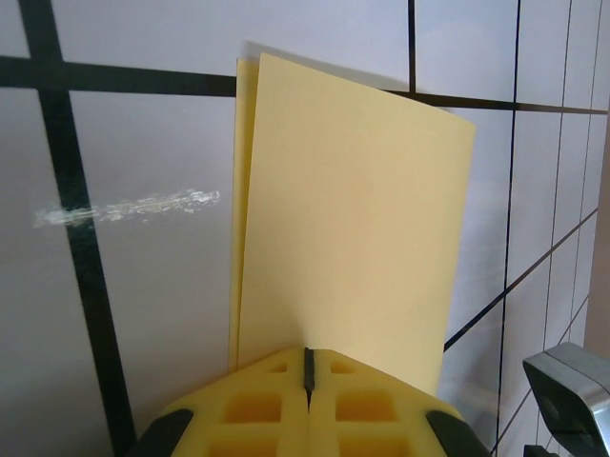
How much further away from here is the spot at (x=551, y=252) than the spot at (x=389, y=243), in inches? approximately 6.2 in
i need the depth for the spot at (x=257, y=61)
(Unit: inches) approximately 3.1 in
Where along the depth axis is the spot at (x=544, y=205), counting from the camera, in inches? approximately 9.8 in
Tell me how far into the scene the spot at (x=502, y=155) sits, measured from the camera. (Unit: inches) approximately 7.2 in
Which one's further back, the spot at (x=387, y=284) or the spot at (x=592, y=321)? the spot at (x=592, y=321)
